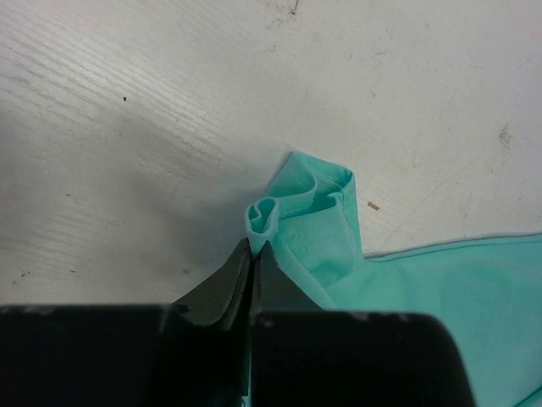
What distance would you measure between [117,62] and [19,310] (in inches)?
5.47

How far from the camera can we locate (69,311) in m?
0.033

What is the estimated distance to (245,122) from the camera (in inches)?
6.73

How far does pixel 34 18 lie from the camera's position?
0.426 feet

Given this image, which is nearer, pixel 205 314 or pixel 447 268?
pixel 205 314

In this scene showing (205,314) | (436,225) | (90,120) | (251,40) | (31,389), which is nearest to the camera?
(31,389)

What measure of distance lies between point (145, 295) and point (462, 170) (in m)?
0.227

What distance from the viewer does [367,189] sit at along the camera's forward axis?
20.9 centimetres

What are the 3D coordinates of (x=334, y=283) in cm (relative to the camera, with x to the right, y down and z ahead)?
(4.1, 4.8, 21.0)

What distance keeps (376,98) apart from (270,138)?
7.3 cm

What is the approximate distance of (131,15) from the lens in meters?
0.142

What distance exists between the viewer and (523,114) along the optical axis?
0.833 feet

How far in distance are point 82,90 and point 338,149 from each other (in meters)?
0.133

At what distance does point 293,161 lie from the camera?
18.3 cm

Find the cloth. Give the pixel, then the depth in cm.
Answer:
(440,289), 25.3 cm

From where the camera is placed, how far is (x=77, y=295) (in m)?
0.156

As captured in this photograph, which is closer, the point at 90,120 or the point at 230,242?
the point at 90,120

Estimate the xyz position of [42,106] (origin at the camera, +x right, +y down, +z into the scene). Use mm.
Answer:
(-94, -42, 136)
